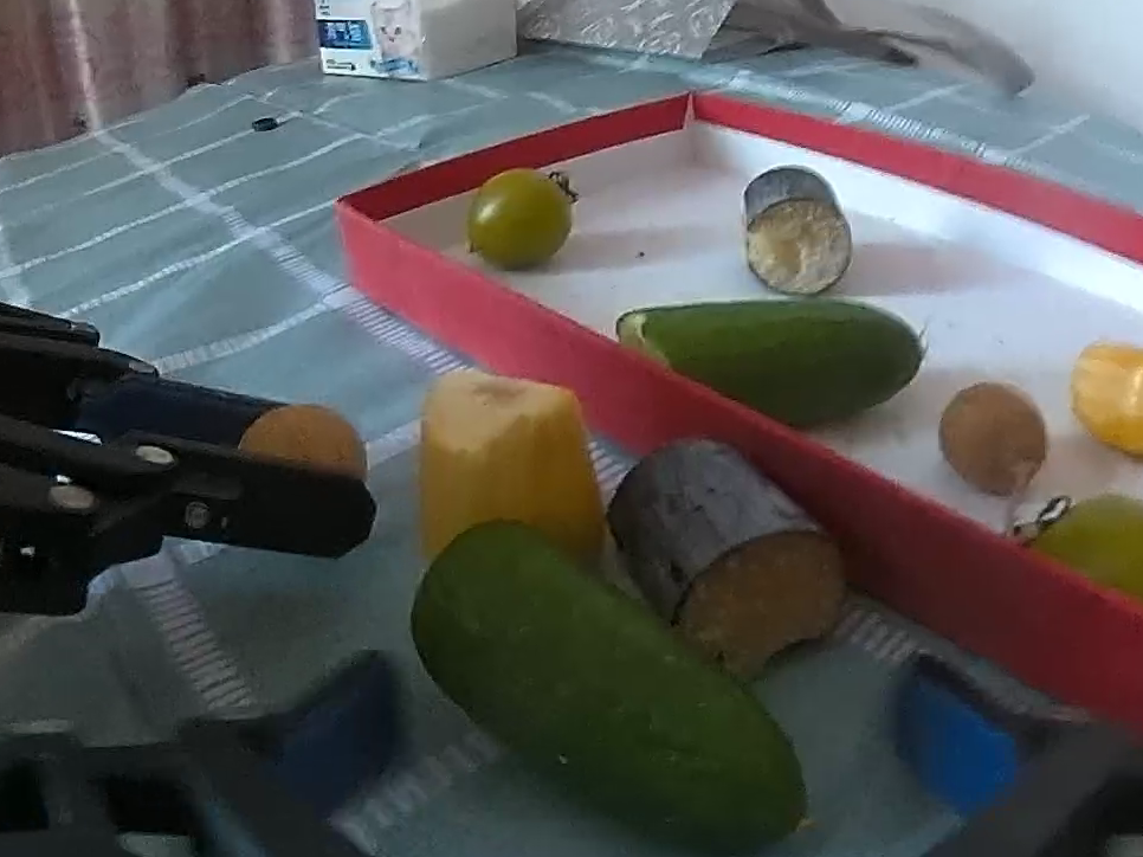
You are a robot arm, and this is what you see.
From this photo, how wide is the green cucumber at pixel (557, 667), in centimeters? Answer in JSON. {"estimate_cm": 3.1}
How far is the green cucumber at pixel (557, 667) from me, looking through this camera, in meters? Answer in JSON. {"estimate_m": 0.134}
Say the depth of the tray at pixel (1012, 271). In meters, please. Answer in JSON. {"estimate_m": 0.298}
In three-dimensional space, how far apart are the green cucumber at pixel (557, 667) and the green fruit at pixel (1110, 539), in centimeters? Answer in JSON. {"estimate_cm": 10.3}
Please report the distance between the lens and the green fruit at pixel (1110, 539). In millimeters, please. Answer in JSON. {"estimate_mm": 149}
